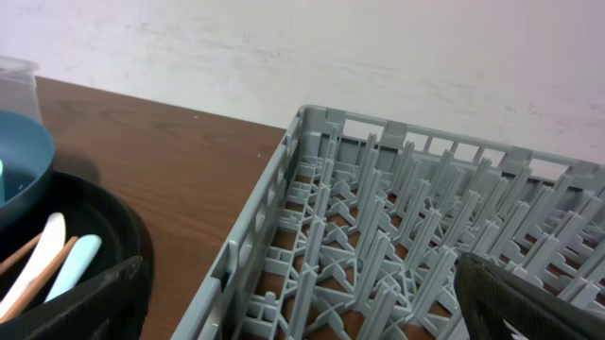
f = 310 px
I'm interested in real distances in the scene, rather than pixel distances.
Query: What's the distance between pixel x=289, y=191 and pixel x=473, y=216? Round it.
Result: approx. 10 inches
Query: What depth would a depth sensor at the camera report for pixel x=473, y=216? Round it.
Result: approx. 17 inches
Query: Is it the case that pixel x=240, y=303 is closer to the camera than pixel x=490, y=210?
Result: yes
Query: the depth at pixel x=395, y=319? Round it.
Result: approx. 11 inches
Query: Camera distance of pixel x=408, y=244? Round it.
Result: approx. 15 inches
Query: Where along the depth axis is pixel x=289, y=191, counting from the camera? Round it.
Result: approx. 16 inches
